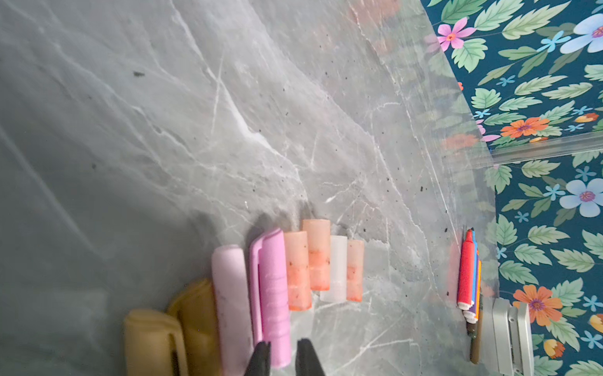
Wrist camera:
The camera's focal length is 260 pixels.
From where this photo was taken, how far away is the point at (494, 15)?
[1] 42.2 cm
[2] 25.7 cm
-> 1
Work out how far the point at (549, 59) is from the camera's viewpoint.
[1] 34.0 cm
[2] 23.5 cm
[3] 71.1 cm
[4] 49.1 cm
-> 4
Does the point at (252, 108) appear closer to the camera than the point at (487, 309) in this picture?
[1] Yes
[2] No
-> 1
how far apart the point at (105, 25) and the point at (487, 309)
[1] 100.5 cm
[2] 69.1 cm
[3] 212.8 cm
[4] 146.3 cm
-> 2
